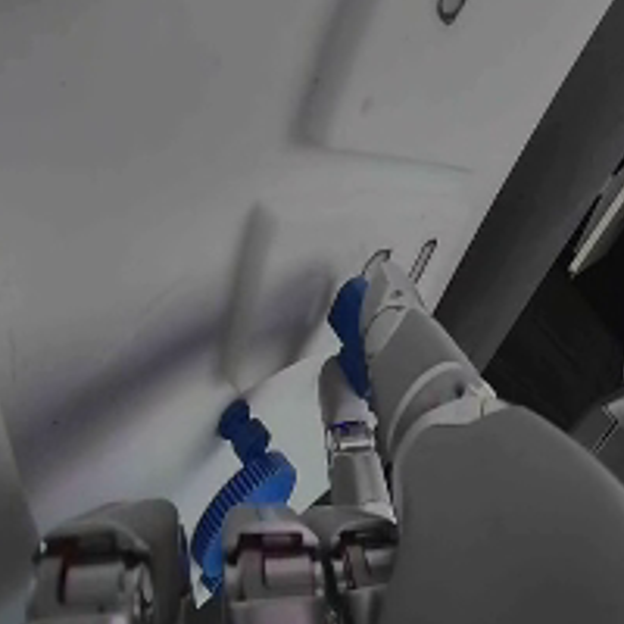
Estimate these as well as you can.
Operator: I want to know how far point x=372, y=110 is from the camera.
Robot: About 10.8 cm.
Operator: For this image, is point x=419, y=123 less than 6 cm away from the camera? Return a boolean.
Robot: false
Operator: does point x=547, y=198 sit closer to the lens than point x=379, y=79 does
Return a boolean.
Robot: false
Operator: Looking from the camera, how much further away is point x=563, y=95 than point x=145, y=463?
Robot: Depth difference is 8.1 cm.
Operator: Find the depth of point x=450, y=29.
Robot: Approximately 10.6 cm.
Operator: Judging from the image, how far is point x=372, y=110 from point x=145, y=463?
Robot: ~10.3 cm
